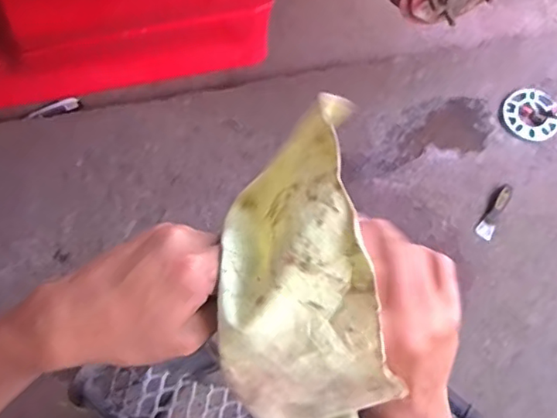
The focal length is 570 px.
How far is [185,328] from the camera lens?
11.69 inches

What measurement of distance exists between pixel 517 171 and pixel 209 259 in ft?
4.873

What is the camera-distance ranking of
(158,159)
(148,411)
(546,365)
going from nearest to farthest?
(148,411) → (546,365) → (158,159)

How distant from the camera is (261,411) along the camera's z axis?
0.322 metres

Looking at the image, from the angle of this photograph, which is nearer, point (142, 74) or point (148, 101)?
point (142, 74)

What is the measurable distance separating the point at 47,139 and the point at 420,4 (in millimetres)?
1075

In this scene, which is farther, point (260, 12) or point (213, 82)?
point (213, 82)

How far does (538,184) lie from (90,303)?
5.036 ft

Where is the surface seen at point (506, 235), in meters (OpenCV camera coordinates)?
(0.601, 0.070, 1.553)

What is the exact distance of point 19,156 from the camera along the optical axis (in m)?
1.568

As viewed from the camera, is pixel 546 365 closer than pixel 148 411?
No

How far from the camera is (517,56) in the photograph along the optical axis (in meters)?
1.754

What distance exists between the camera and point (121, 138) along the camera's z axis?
5.187 ft

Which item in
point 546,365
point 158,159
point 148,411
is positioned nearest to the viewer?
point 148,411

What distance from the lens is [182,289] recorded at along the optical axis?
0.287 meters

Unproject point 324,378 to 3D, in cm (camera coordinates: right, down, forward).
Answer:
(2.4, 8.8, 30.3)

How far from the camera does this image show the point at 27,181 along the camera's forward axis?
1.537 m

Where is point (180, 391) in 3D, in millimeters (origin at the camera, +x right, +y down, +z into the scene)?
(-149, 276, 872)

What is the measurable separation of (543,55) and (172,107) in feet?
3.697

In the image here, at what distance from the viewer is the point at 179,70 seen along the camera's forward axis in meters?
0.934

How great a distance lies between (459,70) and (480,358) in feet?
2.675

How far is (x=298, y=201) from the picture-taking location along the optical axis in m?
0.282

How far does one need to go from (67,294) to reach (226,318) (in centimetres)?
8.2
